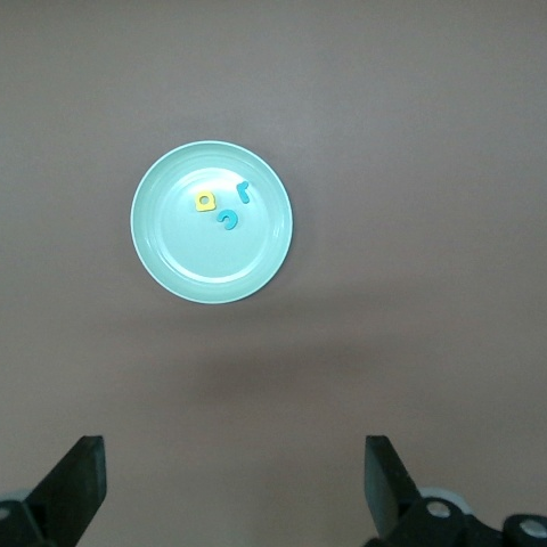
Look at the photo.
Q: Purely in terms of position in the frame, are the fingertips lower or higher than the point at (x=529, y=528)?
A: higher
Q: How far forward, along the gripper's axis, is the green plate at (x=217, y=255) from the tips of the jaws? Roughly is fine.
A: ~400 mm
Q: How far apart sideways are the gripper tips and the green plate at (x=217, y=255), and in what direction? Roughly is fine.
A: left 50 mm
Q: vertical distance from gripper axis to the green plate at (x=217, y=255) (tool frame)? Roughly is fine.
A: up 56 mm
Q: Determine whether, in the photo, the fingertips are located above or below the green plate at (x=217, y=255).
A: below
